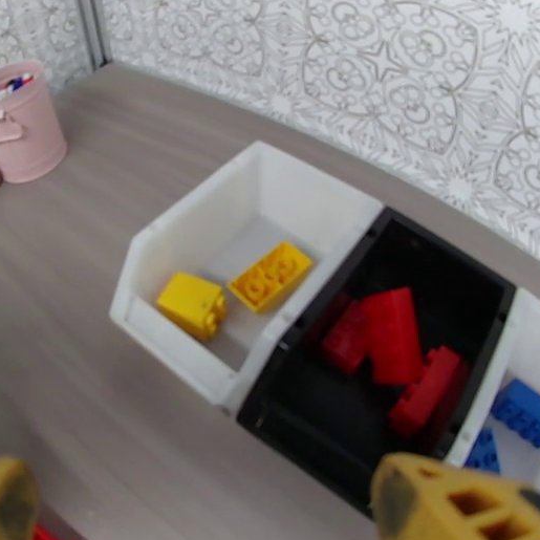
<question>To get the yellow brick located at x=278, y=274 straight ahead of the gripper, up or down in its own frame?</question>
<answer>down</answer>
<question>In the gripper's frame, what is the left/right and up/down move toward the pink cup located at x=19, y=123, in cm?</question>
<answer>20.1 to the left / 3.4 up</answer>
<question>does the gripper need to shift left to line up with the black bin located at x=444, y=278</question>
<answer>no</answer>
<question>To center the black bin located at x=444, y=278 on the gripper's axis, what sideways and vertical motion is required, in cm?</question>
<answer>17.2 to the right / 5.3 down</answer>
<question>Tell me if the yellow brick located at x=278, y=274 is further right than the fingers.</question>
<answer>yes</answer>
